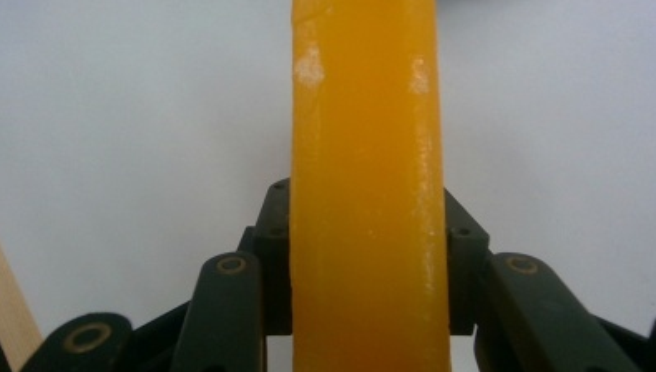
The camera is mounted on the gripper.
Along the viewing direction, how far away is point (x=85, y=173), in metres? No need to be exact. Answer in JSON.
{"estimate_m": 0.19}
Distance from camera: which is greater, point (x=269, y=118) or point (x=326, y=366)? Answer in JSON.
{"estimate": "point (x=269, y=118)"}
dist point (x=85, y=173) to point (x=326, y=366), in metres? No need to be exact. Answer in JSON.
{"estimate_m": 0.18}
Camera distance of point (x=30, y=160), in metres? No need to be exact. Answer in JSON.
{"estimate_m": 0.19}
